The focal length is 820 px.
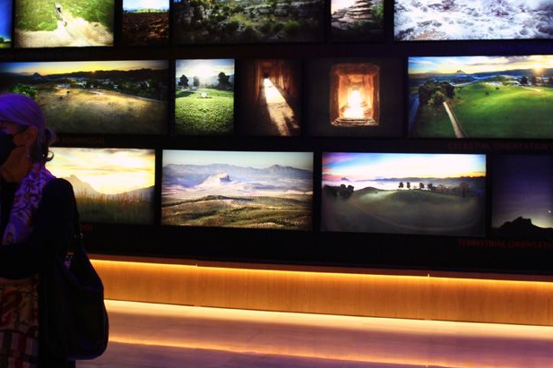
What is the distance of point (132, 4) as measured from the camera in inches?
294

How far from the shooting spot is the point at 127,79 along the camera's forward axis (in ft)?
24.6

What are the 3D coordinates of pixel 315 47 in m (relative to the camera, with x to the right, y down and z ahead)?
(0.35, -1.21, 7.25)

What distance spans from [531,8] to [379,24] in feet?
4.05

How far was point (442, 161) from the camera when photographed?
711 cm

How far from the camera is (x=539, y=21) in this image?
6.96 metres

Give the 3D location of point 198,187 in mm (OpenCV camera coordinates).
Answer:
(-714, 33, 7462)

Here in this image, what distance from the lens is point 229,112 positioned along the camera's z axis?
24.1ft

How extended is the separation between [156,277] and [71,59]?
222cm

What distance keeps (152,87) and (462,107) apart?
2733 millimetres

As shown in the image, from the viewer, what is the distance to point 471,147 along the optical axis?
7043 millimetres

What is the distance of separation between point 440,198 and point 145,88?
2.80 m

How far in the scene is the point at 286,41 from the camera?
725cm

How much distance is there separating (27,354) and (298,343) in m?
4.07

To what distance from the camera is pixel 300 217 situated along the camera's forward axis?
7339mm

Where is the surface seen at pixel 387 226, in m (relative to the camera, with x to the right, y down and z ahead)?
(0.94, 0.35, 7.22)

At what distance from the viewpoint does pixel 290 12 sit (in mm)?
7256

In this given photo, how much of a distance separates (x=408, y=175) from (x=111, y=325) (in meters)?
2.79
